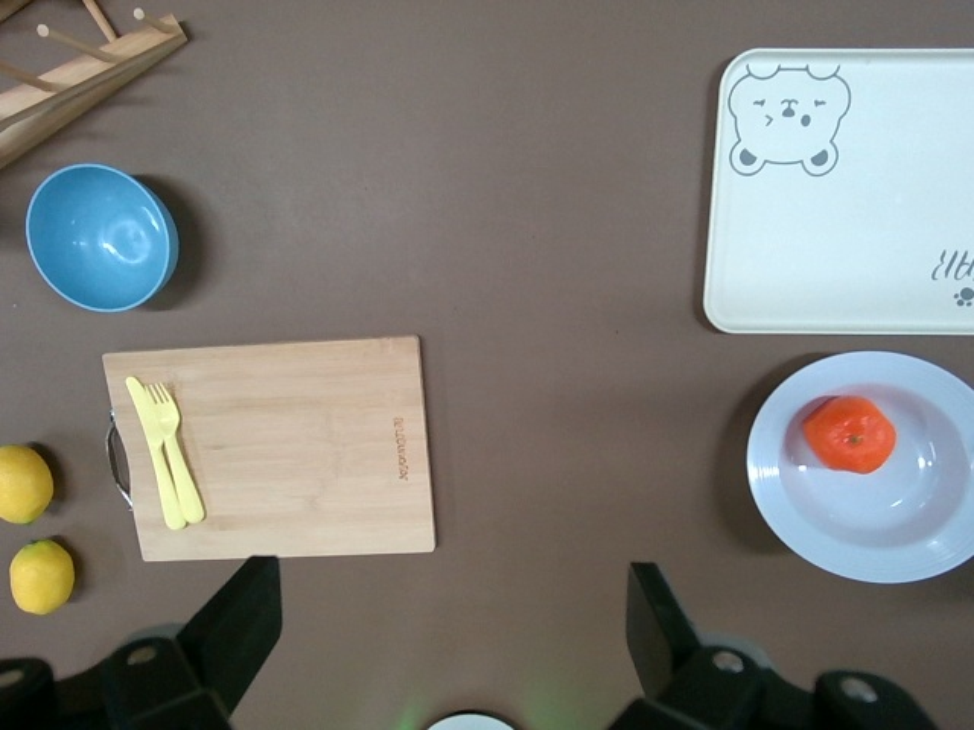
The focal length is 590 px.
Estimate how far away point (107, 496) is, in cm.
65.4
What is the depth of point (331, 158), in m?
0.58
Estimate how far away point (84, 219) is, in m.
0.57
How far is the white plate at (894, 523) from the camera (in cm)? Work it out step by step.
Real size: about 25.0 cm
Edge pixels: (860, 353), (860, 580)
Apparent size = 580 - 353 = 227 px
Distance = focal length * real size / apparent size = 590 * 25.0 / 227 = 65.0 cm
